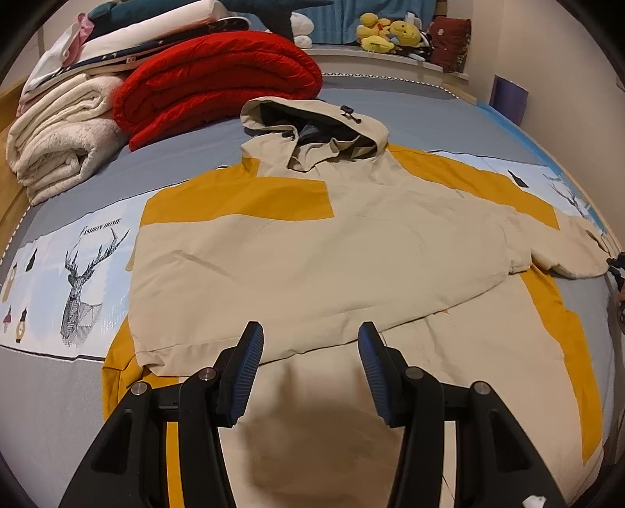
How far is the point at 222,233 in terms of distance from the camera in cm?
25.8

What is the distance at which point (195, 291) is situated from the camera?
22.1 cm

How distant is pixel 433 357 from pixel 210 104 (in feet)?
2.258

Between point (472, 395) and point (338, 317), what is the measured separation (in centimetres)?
16.2

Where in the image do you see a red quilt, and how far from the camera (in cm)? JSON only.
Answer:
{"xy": [219, 86], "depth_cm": 44.8}

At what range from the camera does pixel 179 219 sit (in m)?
0.270

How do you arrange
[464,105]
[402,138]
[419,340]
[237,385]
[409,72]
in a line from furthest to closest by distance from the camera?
[409,72]
[464,105]
[402,138]
[419,340]
[237,385]

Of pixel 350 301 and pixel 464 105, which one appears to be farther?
pixel 464 105

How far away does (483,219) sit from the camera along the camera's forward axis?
30.1 centimetres

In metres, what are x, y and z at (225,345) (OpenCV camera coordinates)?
(-0.076, 0.072, 0.198)

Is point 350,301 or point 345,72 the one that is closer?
point 350,301

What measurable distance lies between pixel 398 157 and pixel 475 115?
0.725m

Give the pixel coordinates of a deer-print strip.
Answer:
[78,269]

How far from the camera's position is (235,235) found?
260 millimetres

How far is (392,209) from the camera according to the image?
30.4 cm

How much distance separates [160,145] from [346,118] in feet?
1.601

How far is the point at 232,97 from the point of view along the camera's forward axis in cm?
48.5

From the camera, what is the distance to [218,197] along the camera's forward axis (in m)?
0.285

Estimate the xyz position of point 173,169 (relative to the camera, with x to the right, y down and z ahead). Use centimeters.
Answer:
(-28.3, -19.6, 40.7)
